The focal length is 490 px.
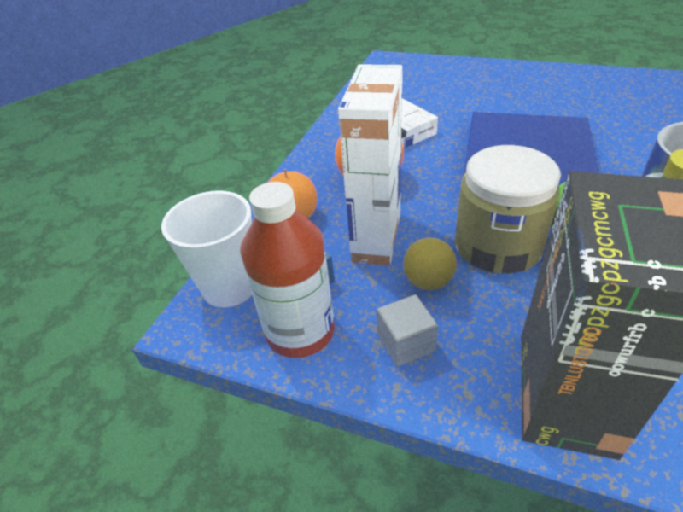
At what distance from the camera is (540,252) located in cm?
46.0

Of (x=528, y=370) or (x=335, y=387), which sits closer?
(x=528, y=370)

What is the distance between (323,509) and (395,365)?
2.193 feet

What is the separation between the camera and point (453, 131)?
0.67m

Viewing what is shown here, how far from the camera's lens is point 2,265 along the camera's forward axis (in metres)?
1.53

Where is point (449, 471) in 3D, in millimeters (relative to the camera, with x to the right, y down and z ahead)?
(215, 428, 968)

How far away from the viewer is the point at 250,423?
1075 mm

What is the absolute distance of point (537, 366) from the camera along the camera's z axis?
1.064 ft

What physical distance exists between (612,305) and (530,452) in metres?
0.15

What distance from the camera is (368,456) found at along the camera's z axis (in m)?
1.00

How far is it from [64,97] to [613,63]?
265.6 centimetres

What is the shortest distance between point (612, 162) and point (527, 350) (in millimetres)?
340

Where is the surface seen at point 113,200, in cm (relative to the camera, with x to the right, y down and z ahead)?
(-81.4, -19.7, 174.4)

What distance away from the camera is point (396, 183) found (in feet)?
1.56

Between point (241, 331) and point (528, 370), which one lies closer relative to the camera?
point (528, 370)

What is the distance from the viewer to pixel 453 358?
1.325 feet

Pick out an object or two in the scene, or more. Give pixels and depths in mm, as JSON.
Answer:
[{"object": "ball", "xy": [429, 264], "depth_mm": 428}, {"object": "jar", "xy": [506, 208], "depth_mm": 415}, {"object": "cup", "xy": [217, 257], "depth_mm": 409}, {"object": "cube", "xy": [406, 330], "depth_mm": 383}]

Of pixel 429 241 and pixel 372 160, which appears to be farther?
pixel 429 241
